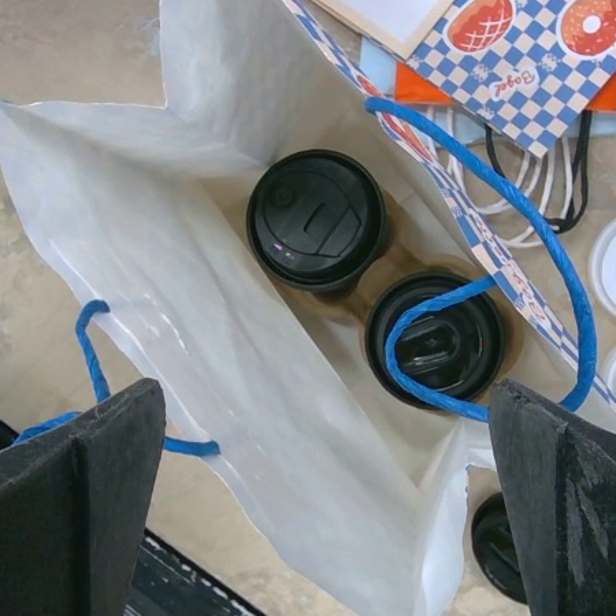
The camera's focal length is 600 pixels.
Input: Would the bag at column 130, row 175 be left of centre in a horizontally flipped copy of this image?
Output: No.
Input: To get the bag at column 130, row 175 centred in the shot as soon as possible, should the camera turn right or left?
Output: Left.
